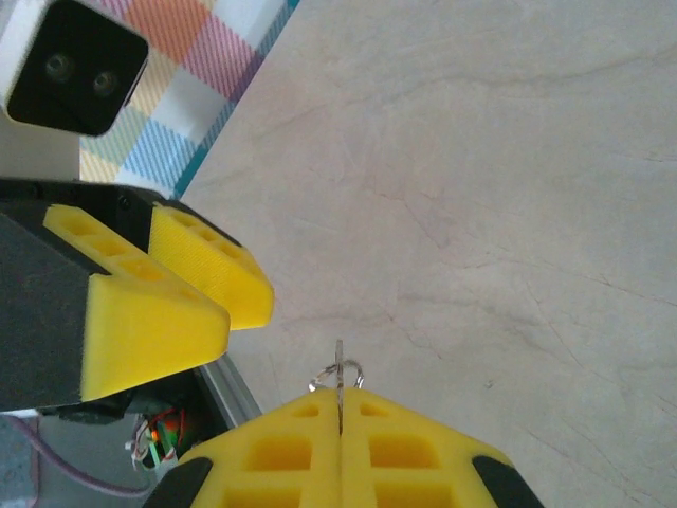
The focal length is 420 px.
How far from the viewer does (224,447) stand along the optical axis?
0.07 m

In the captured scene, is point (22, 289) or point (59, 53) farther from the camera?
point (59, 53)

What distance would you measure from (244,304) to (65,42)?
0.343ft

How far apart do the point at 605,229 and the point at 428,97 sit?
7.64 inches

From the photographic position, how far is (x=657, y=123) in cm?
25.2

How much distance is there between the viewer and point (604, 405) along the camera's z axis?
22.6cm

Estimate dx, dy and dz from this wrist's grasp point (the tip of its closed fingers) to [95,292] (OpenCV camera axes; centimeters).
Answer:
(-6.1, -2.6, 1.0)

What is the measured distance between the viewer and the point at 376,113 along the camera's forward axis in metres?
0.41

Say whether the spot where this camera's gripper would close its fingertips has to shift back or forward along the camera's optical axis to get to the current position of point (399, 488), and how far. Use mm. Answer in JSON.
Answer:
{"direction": "back", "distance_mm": 36}

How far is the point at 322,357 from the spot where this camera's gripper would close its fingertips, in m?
0.28

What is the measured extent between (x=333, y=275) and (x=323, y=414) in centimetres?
30.6

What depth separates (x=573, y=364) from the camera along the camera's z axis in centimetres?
24.2

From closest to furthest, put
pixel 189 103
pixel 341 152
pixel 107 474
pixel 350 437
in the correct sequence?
pixel 350 437 → pixel 341 152 → pixel 107 474 → pixel 189 103

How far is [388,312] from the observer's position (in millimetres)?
334

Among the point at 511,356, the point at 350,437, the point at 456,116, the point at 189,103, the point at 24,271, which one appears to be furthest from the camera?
the point at 189,103

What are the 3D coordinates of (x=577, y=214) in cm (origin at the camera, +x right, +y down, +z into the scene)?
(15.7, -2.7, 26.5)

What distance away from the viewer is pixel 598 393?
230 millimetres

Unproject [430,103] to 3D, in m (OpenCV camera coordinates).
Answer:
(0.087, -0.137, 0.373)

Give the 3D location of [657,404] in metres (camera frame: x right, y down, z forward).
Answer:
(0.167, 0.077, 0.213)

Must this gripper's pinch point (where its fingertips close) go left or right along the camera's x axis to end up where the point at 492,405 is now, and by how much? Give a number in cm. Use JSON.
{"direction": "right", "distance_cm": 9.9}

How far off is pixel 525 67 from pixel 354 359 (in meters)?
0.27

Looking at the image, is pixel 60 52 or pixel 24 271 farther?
pixel 60 52

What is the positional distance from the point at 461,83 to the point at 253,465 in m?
0.36

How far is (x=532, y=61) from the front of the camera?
0.32 meters

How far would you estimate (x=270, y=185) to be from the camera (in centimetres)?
49.3

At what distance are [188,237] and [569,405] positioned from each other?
0.742 feet

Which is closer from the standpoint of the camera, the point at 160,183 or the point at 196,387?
the point at 196,387
